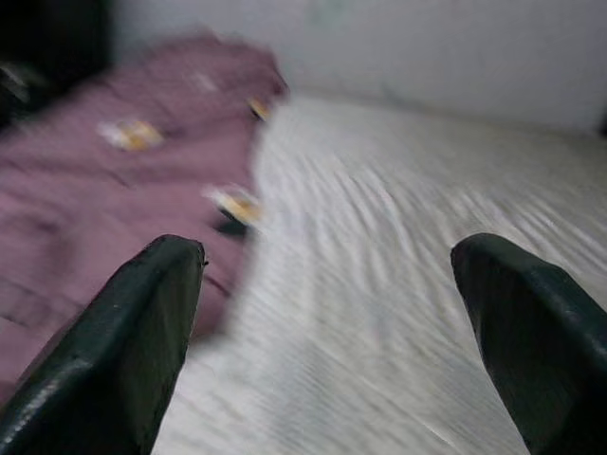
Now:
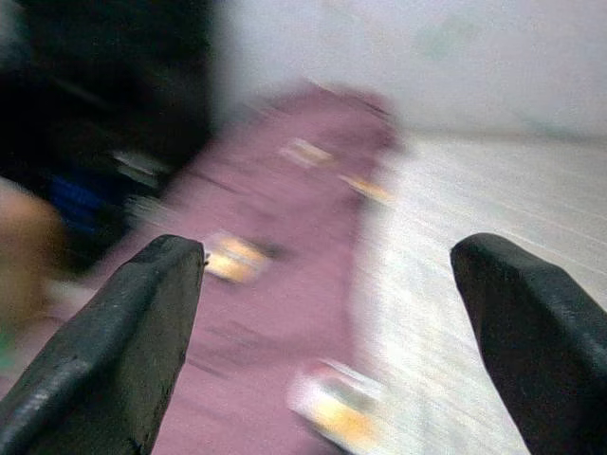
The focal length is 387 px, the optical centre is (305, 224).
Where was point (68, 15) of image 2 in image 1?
out of view
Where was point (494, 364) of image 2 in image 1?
on the gripper
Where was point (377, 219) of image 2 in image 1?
[270, 132]
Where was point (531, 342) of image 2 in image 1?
on the gripper
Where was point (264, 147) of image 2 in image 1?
[166, 74]
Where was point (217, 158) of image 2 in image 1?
[120, 76]
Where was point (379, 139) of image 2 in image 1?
[270, 83]
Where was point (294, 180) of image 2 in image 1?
[198, 98]
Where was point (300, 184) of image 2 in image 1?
[203, 100]
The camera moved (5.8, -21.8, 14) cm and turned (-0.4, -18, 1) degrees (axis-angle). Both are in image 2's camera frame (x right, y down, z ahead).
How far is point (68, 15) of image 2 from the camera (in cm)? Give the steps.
Same point in image 1: out of view, so can't triangulate
Depth: about 85.3 cm
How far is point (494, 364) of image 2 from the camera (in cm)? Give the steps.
Same point in image 1: it moves with the camera, so can't triangulate
Depth: about 8.7 cm
